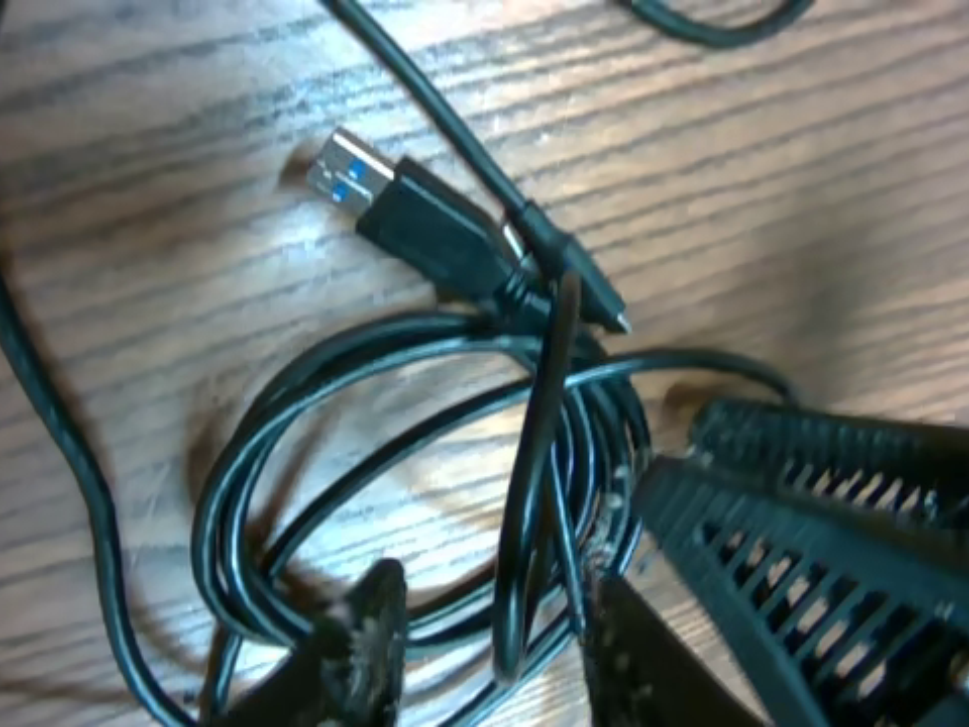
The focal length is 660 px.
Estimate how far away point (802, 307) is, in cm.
19.8
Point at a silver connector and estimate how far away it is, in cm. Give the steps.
Pixel: (352, 172)
Edges: (320, 152), (378, 193)
Size in pixels = √((378 - 320)² + (193 - 152)²) = 71 px
Actual size ≈ 1.4 cm
Distance = focal length × actual size / size in pixels = 660 × 1.4 / 71 = 13.0 cm
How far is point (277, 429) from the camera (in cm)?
13.6
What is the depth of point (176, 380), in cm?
13.4
